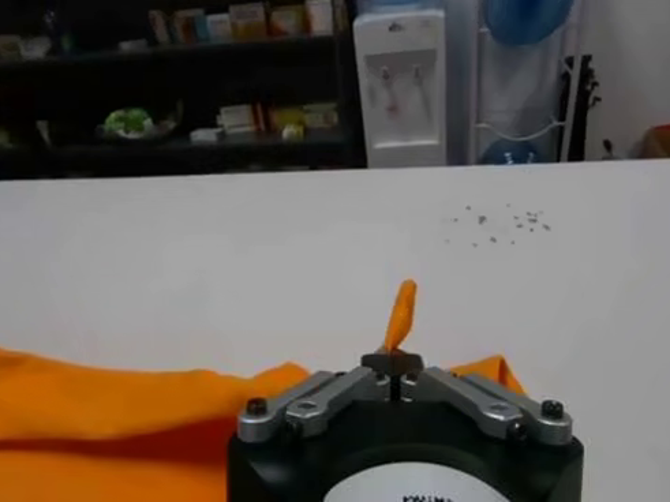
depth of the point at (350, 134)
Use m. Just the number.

1.77

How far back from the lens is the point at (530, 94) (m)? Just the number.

1.77

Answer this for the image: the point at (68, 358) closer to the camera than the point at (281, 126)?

yes

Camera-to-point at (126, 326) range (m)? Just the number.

0.44

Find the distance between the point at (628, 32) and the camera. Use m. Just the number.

1.58

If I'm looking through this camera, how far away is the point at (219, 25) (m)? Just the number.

1.79

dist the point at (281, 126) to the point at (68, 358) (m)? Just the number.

1.66

